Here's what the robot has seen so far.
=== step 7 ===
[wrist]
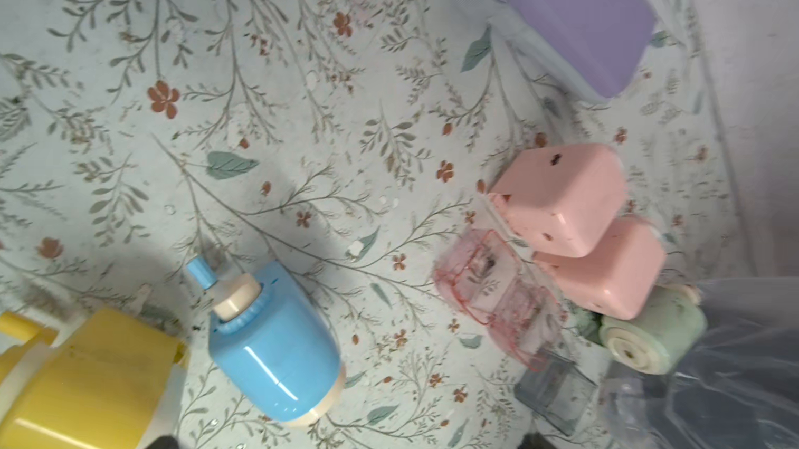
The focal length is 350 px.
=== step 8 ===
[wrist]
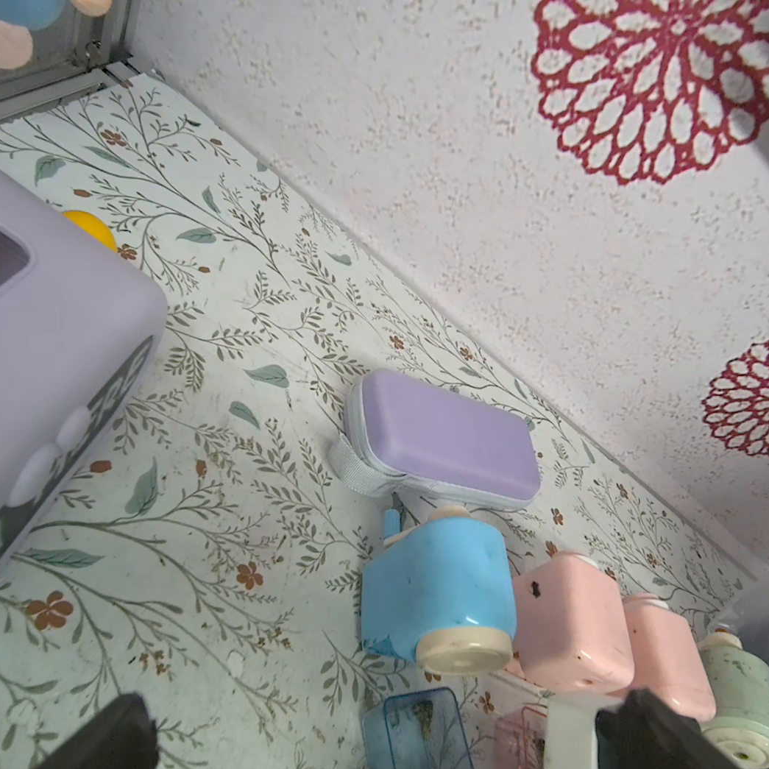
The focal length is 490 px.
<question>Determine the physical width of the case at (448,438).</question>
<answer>Roughly 3.0 inches.</answer>
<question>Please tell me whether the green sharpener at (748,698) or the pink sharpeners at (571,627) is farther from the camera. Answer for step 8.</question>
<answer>The farther one is the green sharpener.</answer>
